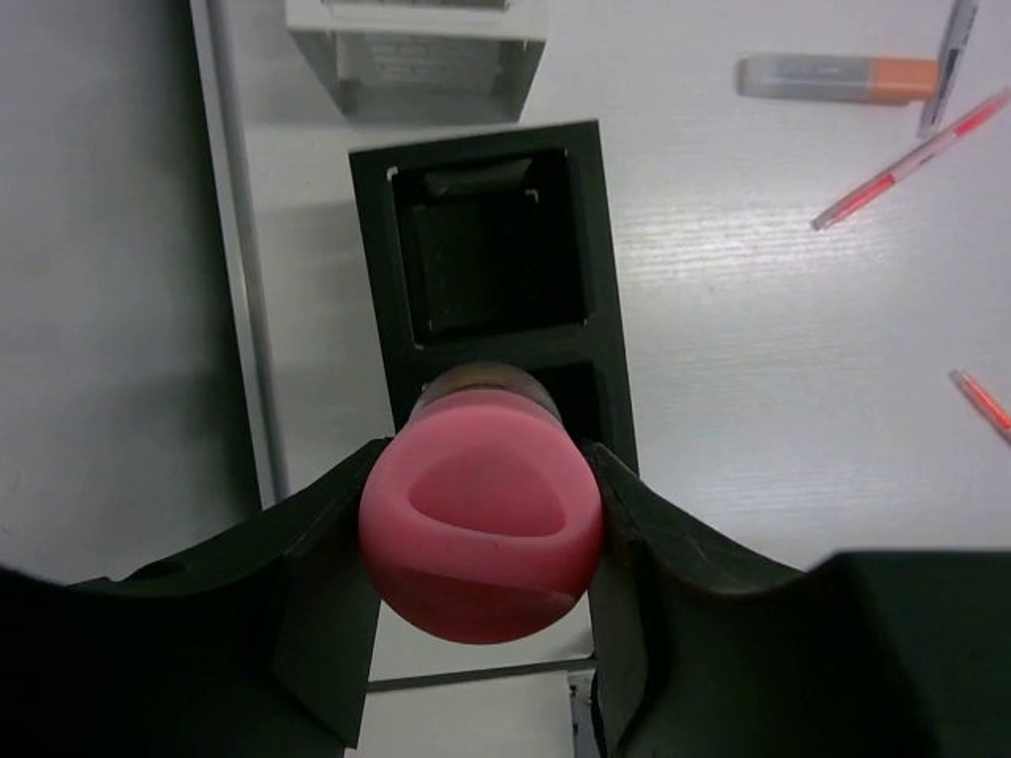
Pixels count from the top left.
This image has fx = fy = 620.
Find the distance between the grey pen and the camera. I need it in cm. Roughly is fine. Return JSON.
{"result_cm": 39}
Work out how far the orange-capped highlighter at (770, 75) is from the camera's viewpoint. I need it in cm. Roughly is fine. Return JSON.
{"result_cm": 38}
The orange-capped highlighter at (770, 75) — how long is it? I need it in cm. Roughly is fine. Return JSON.
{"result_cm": 12}
